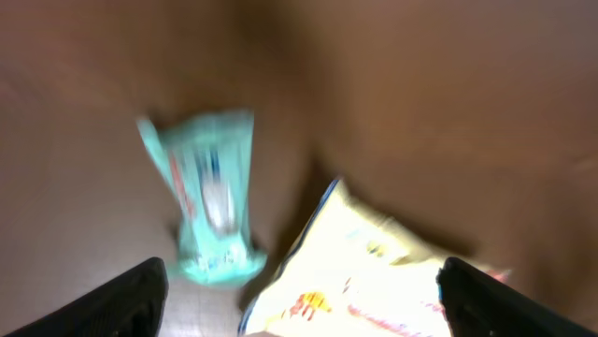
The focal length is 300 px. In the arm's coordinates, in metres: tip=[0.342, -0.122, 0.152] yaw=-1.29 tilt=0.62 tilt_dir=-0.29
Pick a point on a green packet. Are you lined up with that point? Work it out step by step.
Green packet: pixel (200, 151)
Where the gripper would land, going straight down: (235, 226)
Offset right in the image ≈ -0.025 m
Offset up in the image ≈ 0.051 m
Image right, in the arm's axes = (cos(yaw), sin(yaw)) = (cos(-1.29), sin(-1.29)) = (0.277, -0.961)
Image up, in the arm's axes = (-sin(yaw), cos(yaw)) = (0.961, 0.277)
Move = offset right × image right + offset up × image up = -0.025 × (0.277, -0.961) + 0.051 × (0.961, 0.277) = (0.042, 0.038) m
New position = tip + move = (0.342, -0.122) + (0.042, 0.038) = (0.384, -0.084) m
Length of the move = √(0.042² + 0.038²) = 0.057 m
Lined up (within 0.02 m)? 0.057 ≥ 0.02, so no
